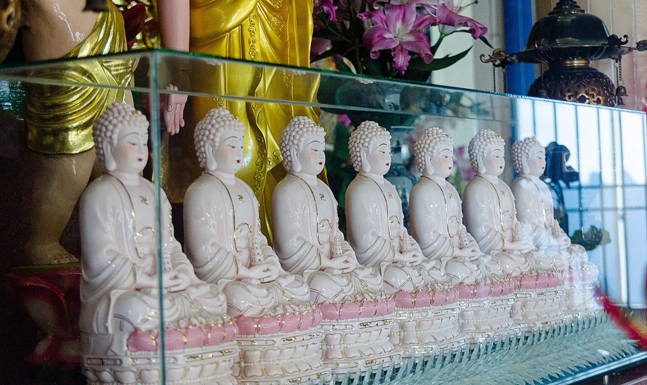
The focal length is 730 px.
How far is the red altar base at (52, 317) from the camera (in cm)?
159.6
